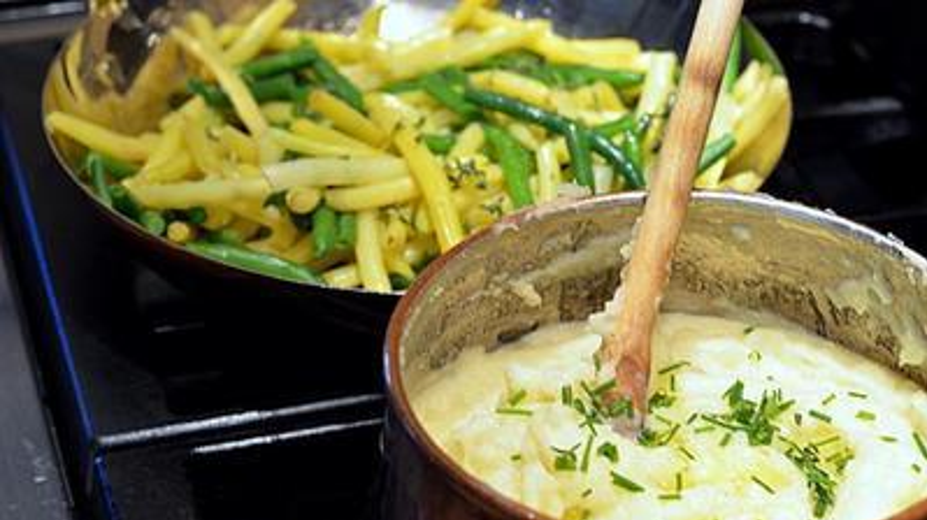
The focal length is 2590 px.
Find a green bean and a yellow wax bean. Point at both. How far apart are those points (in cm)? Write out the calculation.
Green bean: pixel (561, 128), depth ≈ 104.9 cm
Yellow wax bean: pixel (198, 193), depth ≈ 99.6 cm
Offset across the image ≈ 14.3 cm
Depth offset = 104.9 - 99.6 = 5.3 cm
Total distance = √(offset across the image² + depth offset²) = √(14.3² + 5.3²) = 15.3 cm
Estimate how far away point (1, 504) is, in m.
0.90
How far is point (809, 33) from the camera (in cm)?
121.8
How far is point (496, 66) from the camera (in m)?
1.11
